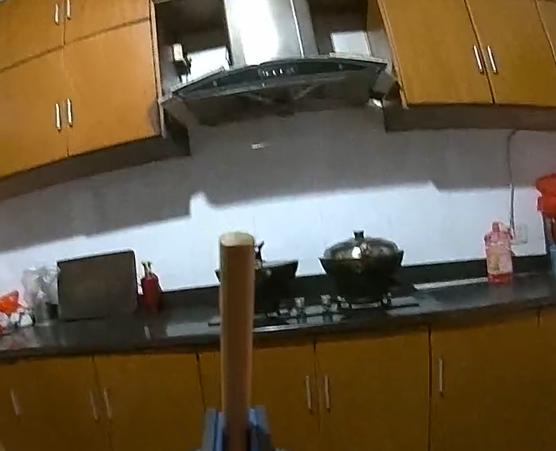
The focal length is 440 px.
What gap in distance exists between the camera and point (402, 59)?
5.176ft

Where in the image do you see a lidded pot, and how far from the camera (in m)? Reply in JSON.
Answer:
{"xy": [360, 253], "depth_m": 1.556}

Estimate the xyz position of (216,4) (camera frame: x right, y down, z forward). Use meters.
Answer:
(-0.241, -0.991, 1.768)

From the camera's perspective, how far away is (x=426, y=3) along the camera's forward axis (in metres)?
1.581

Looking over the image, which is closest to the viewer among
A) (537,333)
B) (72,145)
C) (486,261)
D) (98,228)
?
(537,333)

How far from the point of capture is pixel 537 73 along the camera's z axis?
60.63 inches

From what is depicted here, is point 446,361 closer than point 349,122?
Yes

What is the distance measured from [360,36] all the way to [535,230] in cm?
121.3

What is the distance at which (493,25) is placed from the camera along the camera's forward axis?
1.560 m

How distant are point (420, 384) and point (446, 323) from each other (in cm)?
21.7

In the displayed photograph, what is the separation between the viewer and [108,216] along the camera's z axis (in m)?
1.996

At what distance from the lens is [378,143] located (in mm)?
1933

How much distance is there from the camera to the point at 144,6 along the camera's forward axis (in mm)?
1639

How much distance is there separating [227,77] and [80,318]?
1.270m

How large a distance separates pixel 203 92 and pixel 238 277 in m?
1.570

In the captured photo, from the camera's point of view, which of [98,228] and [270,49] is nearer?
[270,49]

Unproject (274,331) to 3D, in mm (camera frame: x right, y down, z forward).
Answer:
(-11, 329, 1345)

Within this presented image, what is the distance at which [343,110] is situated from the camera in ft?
6.404

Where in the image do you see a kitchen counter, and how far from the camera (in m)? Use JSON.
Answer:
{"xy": [487, 305], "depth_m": 1.323}

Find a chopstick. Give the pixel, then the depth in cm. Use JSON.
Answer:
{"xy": [235, 333], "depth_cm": 9.0}
